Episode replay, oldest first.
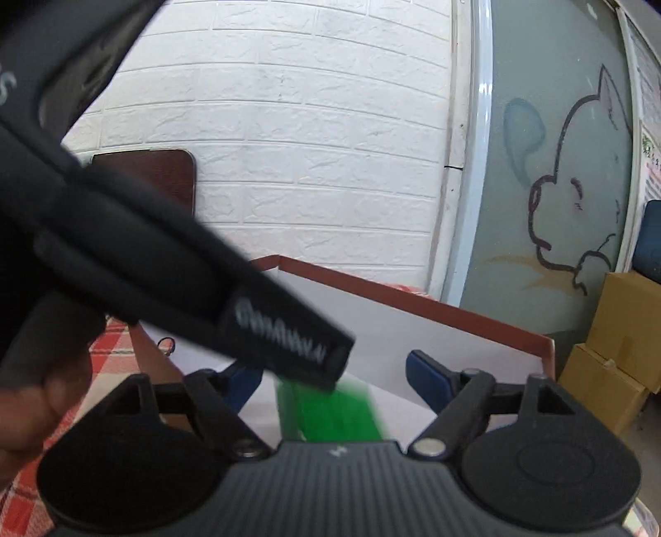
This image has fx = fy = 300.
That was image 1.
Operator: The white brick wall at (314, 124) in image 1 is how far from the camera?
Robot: 48.7 cm
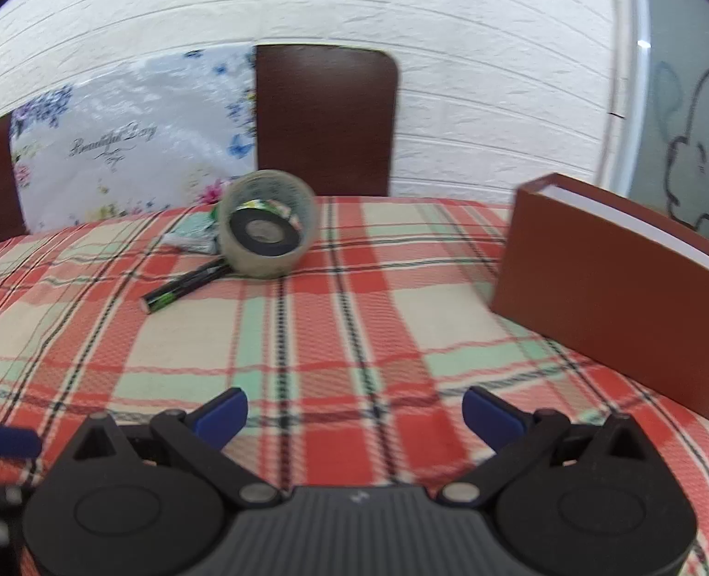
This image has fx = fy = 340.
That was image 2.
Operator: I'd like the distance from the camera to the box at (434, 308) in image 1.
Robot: 23.0 cm
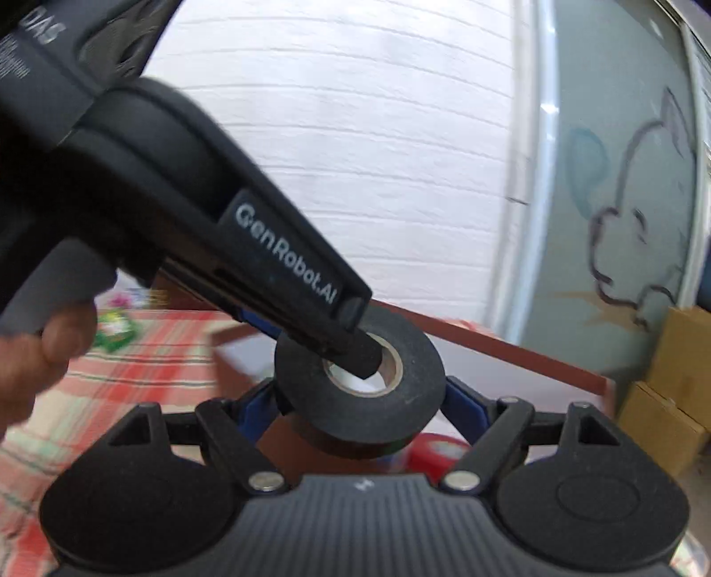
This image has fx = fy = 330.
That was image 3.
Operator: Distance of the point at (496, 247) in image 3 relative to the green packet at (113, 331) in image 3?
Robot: 67.9 cm
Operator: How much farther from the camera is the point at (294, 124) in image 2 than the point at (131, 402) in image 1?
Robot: 36.8 cm
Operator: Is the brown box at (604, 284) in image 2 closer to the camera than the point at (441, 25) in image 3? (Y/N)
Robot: Y
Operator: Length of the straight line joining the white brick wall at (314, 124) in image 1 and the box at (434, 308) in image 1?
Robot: 40.8 cm
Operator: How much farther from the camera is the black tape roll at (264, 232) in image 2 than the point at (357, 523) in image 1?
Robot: 27.1 cm
